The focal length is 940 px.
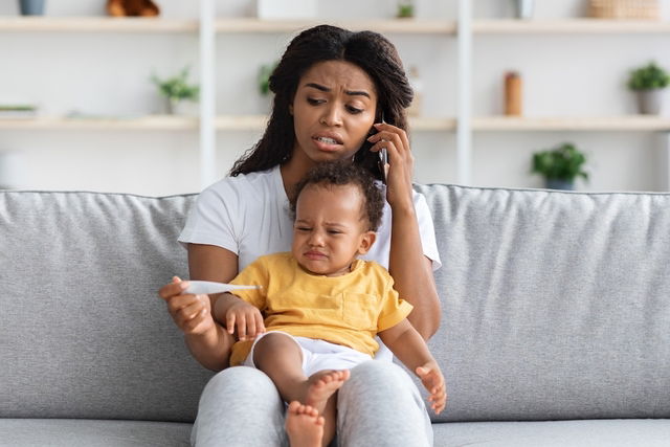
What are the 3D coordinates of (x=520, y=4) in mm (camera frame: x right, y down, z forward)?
(908, -1069, 4617)

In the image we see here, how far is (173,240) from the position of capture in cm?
187

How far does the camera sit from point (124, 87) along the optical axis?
477 centimetres

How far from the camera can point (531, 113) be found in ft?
16.0

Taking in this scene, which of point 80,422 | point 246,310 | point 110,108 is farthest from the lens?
point 110,108

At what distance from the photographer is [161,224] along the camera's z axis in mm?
1895

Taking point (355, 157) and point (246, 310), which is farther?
point (355, 157)

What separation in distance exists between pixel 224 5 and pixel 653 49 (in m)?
2.20

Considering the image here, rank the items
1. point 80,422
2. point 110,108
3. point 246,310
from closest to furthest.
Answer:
1. point 246,310
2. point 80,422
3. point 110,108

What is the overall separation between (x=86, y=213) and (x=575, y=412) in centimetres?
104

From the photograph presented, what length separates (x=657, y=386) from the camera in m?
1.81

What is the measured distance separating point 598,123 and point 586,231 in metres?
2.80

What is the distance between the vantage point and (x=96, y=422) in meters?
1.73

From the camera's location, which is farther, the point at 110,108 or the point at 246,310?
the point at 110,108

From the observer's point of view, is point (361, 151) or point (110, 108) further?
point (110, 108)

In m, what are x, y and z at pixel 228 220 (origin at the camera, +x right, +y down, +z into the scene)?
(-0.19, -0.01, 1.73)

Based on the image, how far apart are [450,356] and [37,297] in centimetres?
79

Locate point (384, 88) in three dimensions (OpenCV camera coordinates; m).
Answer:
(0.09, -0.26, 1.80)

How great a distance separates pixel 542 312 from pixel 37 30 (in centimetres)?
352

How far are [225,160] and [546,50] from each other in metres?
1.74

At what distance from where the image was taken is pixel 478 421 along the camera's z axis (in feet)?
5.94

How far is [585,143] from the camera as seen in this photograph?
486cm

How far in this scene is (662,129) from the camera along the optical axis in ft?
15.5
